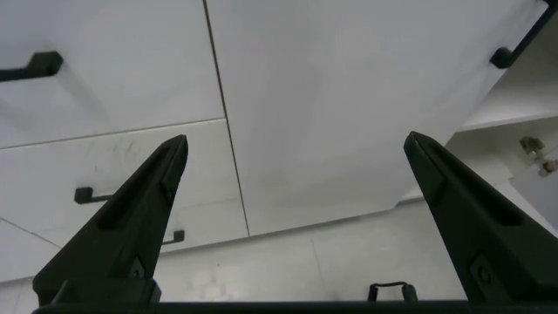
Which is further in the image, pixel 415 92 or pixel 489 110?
pixel 489 110

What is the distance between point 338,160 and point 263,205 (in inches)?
7.00

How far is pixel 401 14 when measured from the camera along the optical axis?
0.286 m

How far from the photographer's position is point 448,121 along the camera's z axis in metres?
0.467

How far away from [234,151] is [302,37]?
18.8cm

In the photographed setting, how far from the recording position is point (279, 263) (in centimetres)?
75.7

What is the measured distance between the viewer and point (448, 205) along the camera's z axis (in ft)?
0.313

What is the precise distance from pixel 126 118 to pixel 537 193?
95.1 centimetres

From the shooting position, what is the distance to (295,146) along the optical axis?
0.428 meters

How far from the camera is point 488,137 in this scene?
2.699ft

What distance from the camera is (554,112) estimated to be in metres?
0.563

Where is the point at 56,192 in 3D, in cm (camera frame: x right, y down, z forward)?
(-32.6, 4.9, 41.6)

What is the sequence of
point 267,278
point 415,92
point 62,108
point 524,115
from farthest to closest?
point 267,278, point 524,115, point 415,92, point 62,108

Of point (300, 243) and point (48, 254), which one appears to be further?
point (300, 243)

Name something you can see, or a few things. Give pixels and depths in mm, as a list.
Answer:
- drawers (104, 104): 305 mm

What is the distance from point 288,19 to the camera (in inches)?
10.46

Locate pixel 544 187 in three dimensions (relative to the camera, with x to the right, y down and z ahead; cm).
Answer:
(67.5, 7.1, 71.3)

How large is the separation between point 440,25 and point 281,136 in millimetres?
228
